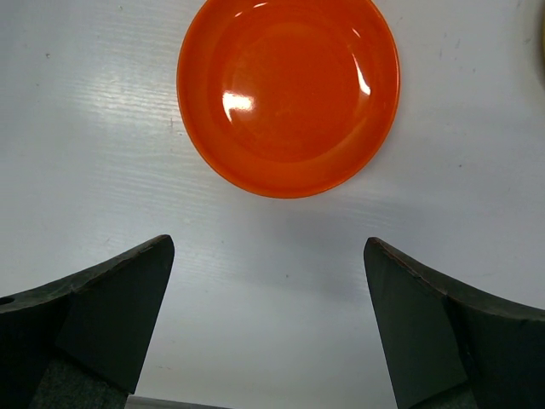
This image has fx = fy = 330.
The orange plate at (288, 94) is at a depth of 24.1cm.
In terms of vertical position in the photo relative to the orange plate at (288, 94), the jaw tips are further down.
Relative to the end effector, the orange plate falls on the right.
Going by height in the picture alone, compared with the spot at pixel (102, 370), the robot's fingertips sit higher.
